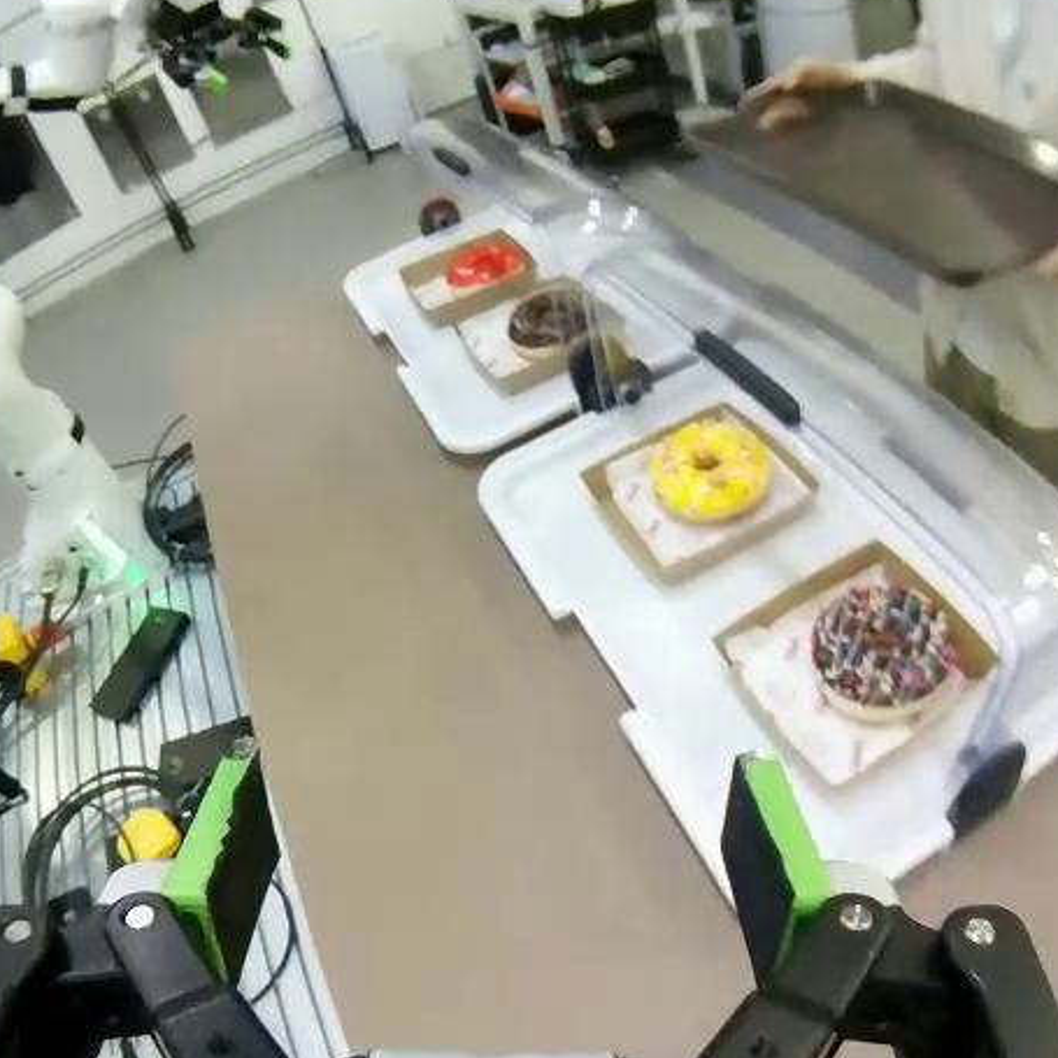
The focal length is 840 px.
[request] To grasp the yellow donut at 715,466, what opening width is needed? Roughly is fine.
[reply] ~9 cm.
